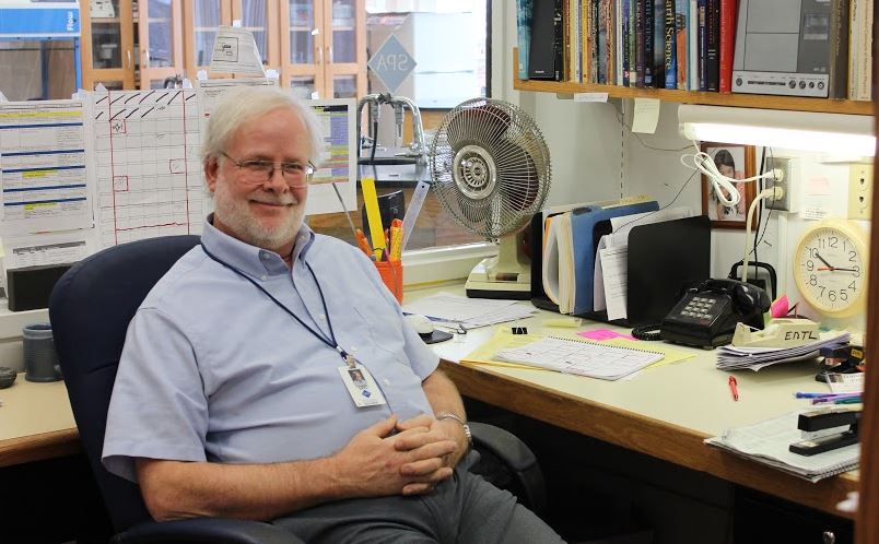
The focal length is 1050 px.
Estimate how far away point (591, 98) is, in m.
2.625
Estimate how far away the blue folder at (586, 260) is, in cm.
253.7
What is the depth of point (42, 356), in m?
2.107
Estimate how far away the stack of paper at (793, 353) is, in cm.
208.0
